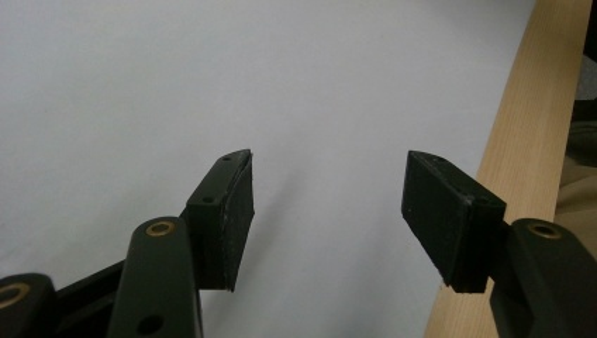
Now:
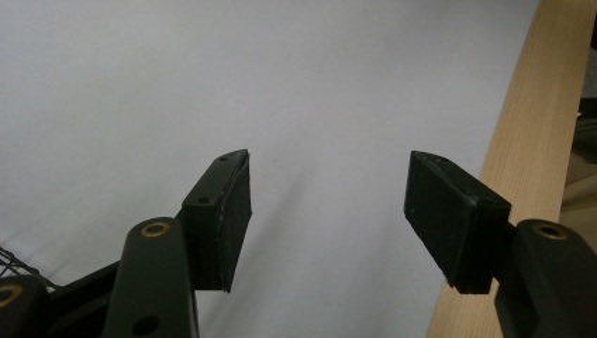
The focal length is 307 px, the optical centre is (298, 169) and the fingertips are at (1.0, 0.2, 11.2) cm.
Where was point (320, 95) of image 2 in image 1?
[315, 93]
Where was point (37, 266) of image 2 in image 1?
out of view
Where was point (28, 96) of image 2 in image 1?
out of view
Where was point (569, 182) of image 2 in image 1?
[564, 183]
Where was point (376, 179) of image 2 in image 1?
[372, 181]
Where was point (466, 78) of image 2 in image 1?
[463, 77]
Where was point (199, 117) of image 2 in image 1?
[191, 114]
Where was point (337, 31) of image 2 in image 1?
[332, 26]
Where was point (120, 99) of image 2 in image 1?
[104, 93]
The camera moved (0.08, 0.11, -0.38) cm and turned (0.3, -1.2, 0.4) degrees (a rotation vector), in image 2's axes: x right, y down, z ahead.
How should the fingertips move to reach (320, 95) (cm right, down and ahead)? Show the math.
In image 1: (315, 93)
Lens distortion: small
Without the rotation = (315, 93) rotated by (-0.3, 1.2, -0.4) degrees = (321, 94)
Parallax in x = 321 - 320 = 1 px, too small to triangulate
Depth by eye ~ 19.6 cm
Right of the camera = (x - centre x) * depth / focal length = (320 - 298) * 19.6 / 307 = 1.4 cm
Down from the camera = (y - centre y) * depth / focal length = (95 - 169) * 19.6 / 307 = -4.7 cm
From the fingertips = (right, down, depth) - fingertips = (1.4, -4.7, 19.6) - (1.0, 0.2, 11.2) = (0.4, -4.9, 8.4) cm
Is that point where the fingertips would close? no
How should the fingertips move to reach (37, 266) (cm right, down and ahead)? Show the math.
In image 1: out of view, so can't triangulate
Depth by eye ~ 13.7 cm
Right of the camera ~ -11.8 cm
Down from the camera ~ 4.4 cm
From the fingertips = (right, down, depth) - fingertips = (-11.8, 4.4, 13.7) - (1.0, 0.2, 11.2) = (-12.8, 4.2, 2.5) cm
Is that point where the fingertips would close? no
